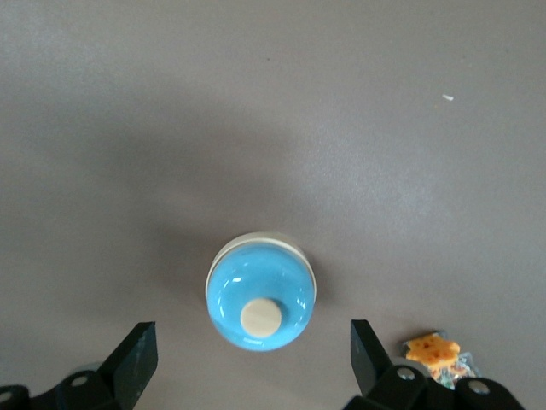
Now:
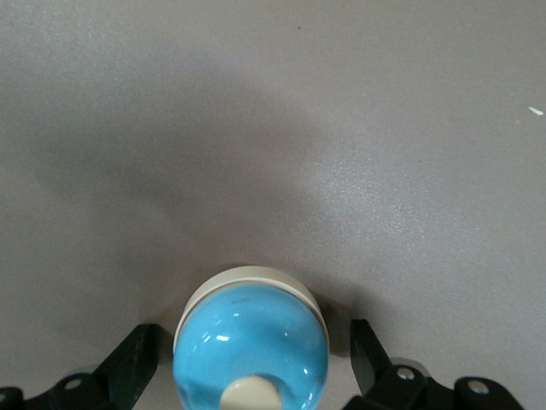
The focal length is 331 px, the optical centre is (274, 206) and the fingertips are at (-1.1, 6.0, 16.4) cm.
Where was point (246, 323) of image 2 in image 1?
[253, 267]
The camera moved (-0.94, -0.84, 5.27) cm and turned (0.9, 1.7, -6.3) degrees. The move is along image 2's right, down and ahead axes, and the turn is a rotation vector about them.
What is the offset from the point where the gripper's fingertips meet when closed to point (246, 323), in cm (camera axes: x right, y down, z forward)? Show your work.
In image 1: (253, 267)
Lens distortion: small
With the camera's turn undone = (253, 267) rotated by (-0.9, -1.7, 6.3) degrees = (236, 269)
Disparity in y = 269 - 323 = -54 px
Pixels from centre = 269 - 206 = 63 px
Depth = (focal length * move down - pixels from centre * move ahead) / disparity = (331 * (-0.84) - 63 * 5.27) / (-54) = (-278.04 - 332.01) / (-54) = -610.05 / (-54) = 11.3 cm
Right of the camera = (x - centre x) * depth / focal length = (246 - 274) * 11.3 / 331 = -1.0 cm
Down from the camera = (y - centre y) * depth / focal length = (323 - 206) * 11.3 / 331 = 4.0 cm
Offset = (right, down, depth) - fingertips = (-1.0, 4.0, 11.3) - (-1.1, 6.0, 16.4) = (0.1, -2.0, -5.1) cm
Between the fingers? no
